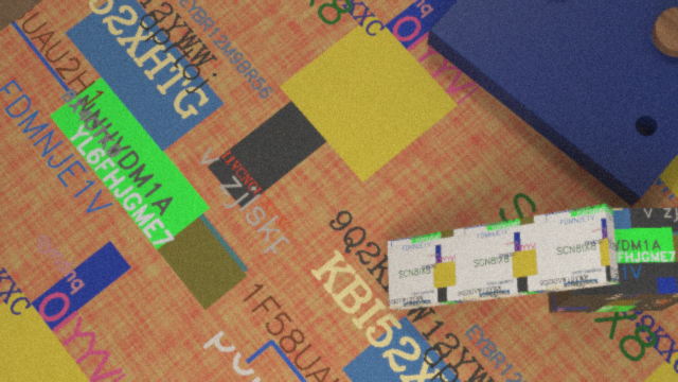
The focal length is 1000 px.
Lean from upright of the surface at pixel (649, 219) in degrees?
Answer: 90
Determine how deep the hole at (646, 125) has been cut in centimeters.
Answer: 2
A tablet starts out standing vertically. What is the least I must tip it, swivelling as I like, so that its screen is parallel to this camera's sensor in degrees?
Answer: 75
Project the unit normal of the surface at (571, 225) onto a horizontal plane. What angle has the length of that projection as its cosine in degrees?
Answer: 53
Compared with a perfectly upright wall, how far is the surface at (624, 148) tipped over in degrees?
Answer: 90
